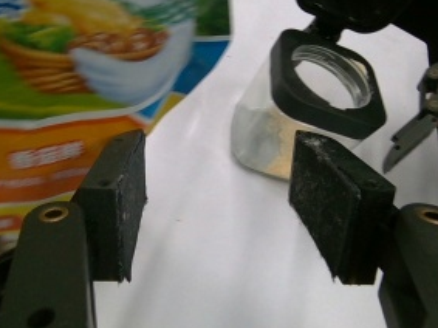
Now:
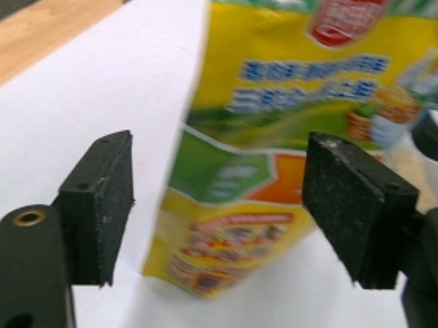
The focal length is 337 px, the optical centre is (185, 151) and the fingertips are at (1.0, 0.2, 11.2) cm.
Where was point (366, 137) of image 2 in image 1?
[83, 88]
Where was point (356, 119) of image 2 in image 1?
[33, 57]
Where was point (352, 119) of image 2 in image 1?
[21, 57]
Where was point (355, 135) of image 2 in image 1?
[54, 86]
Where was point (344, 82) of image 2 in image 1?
out of view
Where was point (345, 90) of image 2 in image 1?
out of view
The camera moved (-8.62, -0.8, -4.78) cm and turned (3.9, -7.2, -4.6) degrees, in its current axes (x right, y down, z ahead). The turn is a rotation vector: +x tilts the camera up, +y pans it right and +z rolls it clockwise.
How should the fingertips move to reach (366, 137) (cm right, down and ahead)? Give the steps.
Same point in image 1: (83, 88)
Lens distortion: small
Without the rotation = (83, 88) rotated by (-3.9, 7.2, 4.6) degrees = (133, 107)
Shift in x = 133 - 366 = -233 px
Pixels from centre = 133 - 185 = -52 px
Depth = (focal length × move right - pixels from centre × move ahead) / shift = (337 × (-8.62) - (-52) × (-4.78)) / (-233) = (-2904.94 - 248.56) / (-233) = -3153.5 / (-233) = 13.5 cm
Right of the camera = (x - centre x) × depth / focal length = (366 - 185) × 13.5 / 337 = 7.3 cm
Down from the camera = (y - centre y) × depth / focal length = (137 - 151) × 13.5 / 337 = -0.6 cm
From the fingertips = (right, down, depth) - fingertips = (7.3, -0.6, 13.5) - (1.0, 0.2, 11.2) = (6.3, -0.8, 2.3) cm
Between the fingers? no
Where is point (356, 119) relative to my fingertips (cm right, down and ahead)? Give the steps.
Same point in image 1: (33, 57)
Lens distortion: small
Without the rotation = (33, 57) rotated by (-3.9, 7.2, 4.6) degrees = (90, 75)
Shift in x = 90 - 356 = -266 px
Pixels from centre = 90 - 185 = -95 px
Depth = (focal length × move right - pixels from centre × move ahead) / shift = (337 × (-8.62) - (-95) × (-4.78)) / (-266) = (-2904.94 - 454.1) / (-266) = -3359.04 / (-266) = 12.6 cm
Right of the camera = (x - centre x) × depth / focal length = (356 - 185) × 12.6 / 337 = 6.4 cm
Down from the camera = (y - centre y) × depth / focal length = (119 - 151) × 12.6 / 337 = -1.2 cm
From the fingertips = (right, down, depth) - fingertips = (6.4, -1.2, 12.6) - (1.0, 0.2, 11.2) = (5.4, -1.4, 1.4) cm
Between the fingers? no
